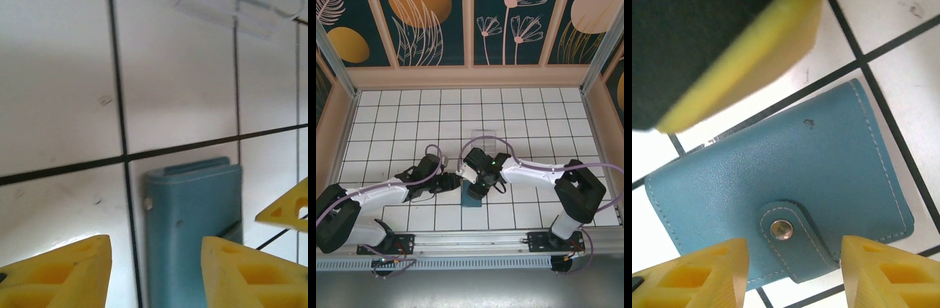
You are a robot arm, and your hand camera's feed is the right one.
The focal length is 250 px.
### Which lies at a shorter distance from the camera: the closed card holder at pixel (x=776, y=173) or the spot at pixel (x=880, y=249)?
the spot at pixel (x=880, y=249)

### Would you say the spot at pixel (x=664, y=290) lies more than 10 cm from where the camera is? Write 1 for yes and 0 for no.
0

